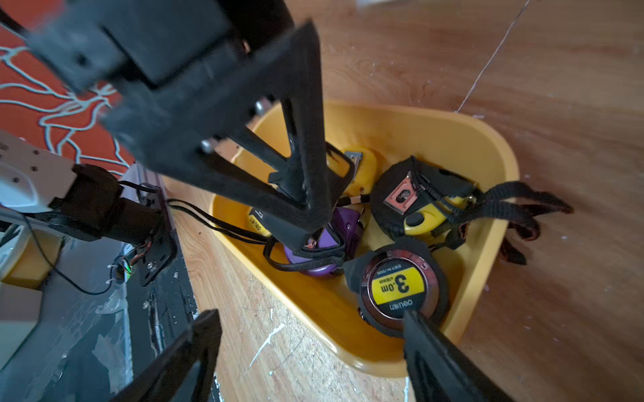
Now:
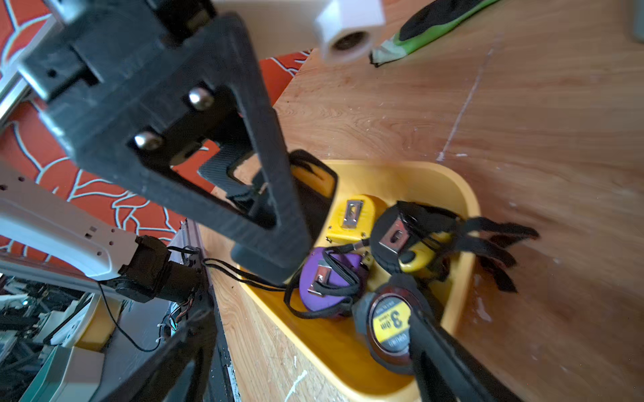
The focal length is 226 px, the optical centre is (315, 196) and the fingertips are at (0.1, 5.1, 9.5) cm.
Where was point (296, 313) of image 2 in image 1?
[276, 266]
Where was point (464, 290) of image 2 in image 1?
[492, 261]
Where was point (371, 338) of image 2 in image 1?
[368, 299]
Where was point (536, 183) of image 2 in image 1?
[554, 156]
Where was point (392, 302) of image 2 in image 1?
[399, 265]
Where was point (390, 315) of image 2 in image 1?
[395, 279]
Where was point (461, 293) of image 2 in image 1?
[489, 264]
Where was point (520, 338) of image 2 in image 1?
[514, 307]
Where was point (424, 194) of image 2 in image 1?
[437, 152]
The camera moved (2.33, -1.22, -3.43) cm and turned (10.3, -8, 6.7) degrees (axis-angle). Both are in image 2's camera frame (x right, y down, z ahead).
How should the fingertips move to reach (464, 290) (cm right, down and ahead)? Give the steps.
Match in image 1: (492, 261)
Lens distortion: small
Without the rotation = (492, 261) rotated by (-10.3, 8, -6.7) degrees = (576, 292)
Disparity in x = 576 - 464 = 112 px
Pixels from centre = 576 - 315 = 261 px
Depth = (focal length · move right - pixels from centre · move ahead) / disparity = (226 · 2.33 - 261 · (-3.43)) / 112 = (526.58 - (-895.23)) / 112 = 1421.81 / 112 = 12.7 cm
Right of the camera ≈ 8.4 cm
Down from the camera ≈ 5.0 cm
Offset = (right, down, depth) - fingertips = (8.4, 5.0, 12.7) - (0.1, 5.1, 9.5) = (8.3, -0.1, 3.2) cm
Is that point where the fingertips would close? no
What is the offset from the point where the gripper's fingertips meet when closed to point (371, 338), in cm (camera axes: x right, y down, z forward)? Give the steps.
Match in image 1: (368, 299)
Lens distortion: small
Without the rotation = (368, 299) rotated by (-10.3, 8, -6.7) degrees = (427, 350)
Disparity in x = 427 - 371 = 56 px
Pixels from centre = 427 - 315 = 112 px
Depth = (focal length · move right - pixels from centre · move ahead) / disparity = (226 · 2.33 - 112 · (-3.43)) / 56 = (526.58 - (-384.16)) / 56 = 910.74 / 56 = 16.3 cm
Right of the camera ≈ 4.1 cm
Down from the camera ≈ 9.6 cm
Offset = (right, down, depth) - fingertips = (4.1, 9.6, 16.3) - (0.1, 5.1, 9.5) = (4.0, 4.5, 6.8) cm
Is that point where the fingertips would close? no
